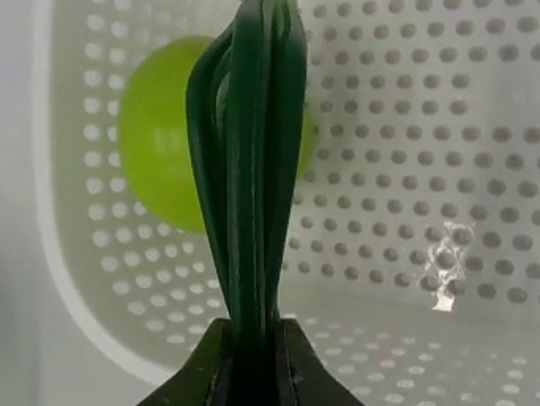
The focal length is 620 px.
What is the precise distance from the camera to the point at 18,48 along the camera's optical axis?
0.384 m

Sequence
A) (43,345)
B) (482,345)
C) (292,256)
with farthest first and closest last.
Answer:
(43,345) > (292,256) > (482,345)

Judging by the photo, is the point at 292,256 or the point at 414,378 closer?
the point at 414,378

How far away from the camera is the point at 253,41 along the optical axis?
0.122 metres

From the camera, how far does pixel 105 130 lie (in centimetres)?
27.5

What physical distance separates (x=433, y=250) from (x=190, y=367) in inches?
6.89

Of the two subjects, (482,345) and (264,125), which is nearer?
(264,125)

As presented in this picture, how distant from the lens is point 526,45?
24.3cm

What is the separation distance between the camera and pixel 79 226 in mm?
262

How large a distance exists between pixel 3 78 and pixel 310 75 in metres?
0.213

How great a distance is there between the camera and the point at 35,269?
38.2cm

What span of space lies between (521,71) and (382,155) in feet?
0.210

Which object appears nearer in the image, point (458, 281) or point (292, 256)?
point (458, 281)

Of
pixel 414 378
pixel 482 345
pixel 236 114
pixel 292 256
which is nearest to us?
pixel 236 114

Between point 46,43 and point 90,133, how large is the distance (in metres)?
0.040

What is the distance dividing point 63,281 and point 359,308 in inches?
5.01

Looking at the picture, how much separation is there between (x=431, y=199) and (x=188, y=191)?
101 mm

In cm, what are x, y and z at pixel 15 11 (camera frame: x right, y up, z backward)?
(-15.6, 11.6, -38.5)

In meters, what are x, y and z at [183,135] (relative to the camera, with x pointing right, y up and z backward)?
(-0.032, 0.025, -0.232)

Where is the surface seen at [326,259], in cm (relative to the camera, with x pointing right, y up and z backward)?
(2.6, -2.6, -28.5)

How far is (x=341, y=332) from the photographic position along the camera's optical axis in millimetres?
261

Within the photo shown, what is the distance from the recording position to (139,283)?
10.68 inches

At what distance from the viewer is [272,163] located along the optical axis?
0.124 meters
